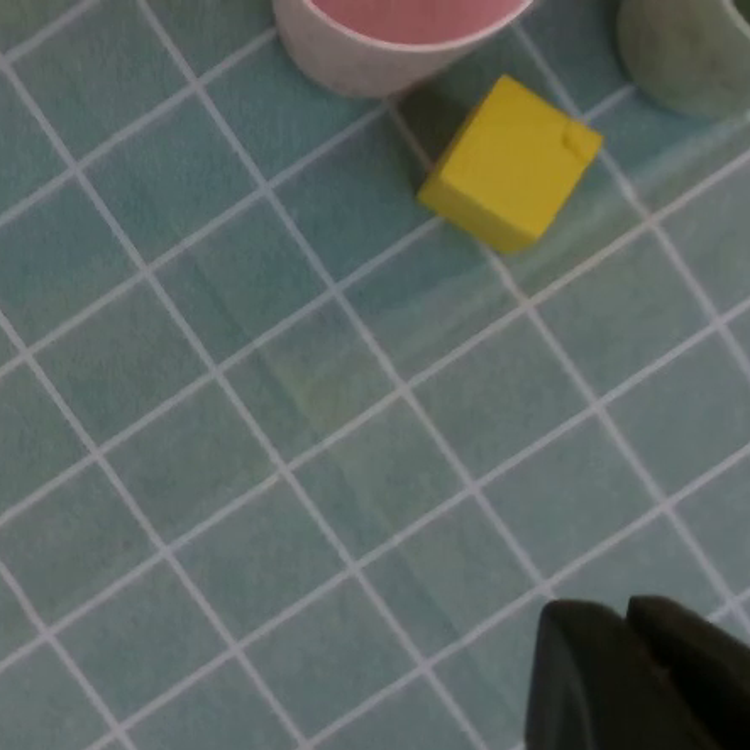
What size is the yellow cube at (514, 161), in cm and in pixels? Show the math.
Actual size ≈ 4.2 cm
Edge pixels: (468, 231), (551, 107)
Size in the image = √((551 − 468)² + (231 − 107)²) = 149 px
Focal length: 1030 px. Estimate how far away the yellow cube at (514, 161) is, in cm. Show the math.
Depth = focal length × actual size / size in the image = 1030 × 4.2 / 149 = 29.0 cm
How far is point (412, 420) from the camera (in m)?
0.34
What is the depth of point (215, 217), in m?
0.33
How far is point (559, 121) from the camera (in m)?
0.30
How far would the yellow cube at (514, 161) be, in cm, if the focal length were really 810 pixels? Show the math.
Depth = focal length × actual size / size in the image = 810 × 4.2 / 149 = 22.8 cm
